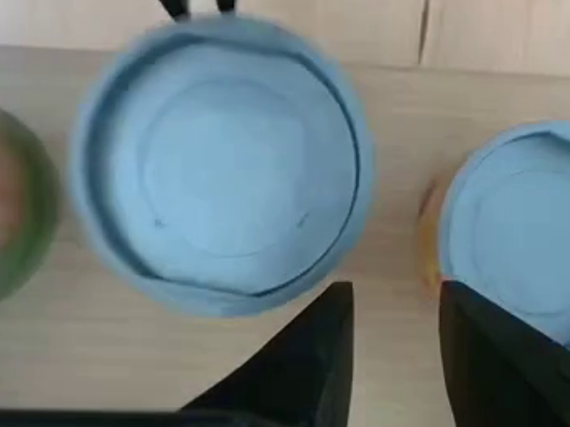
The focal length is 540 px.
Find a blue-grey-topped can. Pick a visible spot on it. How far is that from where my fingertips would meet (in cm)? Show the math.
Where the fingertips would meet: at (393, 302), depth ≈ 11.0 cm
Blue-grey-topped can: at (219, 168), depth ≈ 11.9 cm
Ahead = object depth − fingertip depth = 11.9 − 11.0 = 0.9 cm
Right of the fingertips ≈ -3.8 cm
Down from the fingertips ≈ -2.8 cm
Straight-line distance = √(ahead² + right² + down²) = √(0.9² + (-3.8)² + (-2.8)²) = 4.8 cm
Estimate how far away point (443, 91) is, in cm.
17.5
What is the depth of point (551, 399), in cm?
6.1
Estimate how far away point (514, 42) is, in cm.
22.2
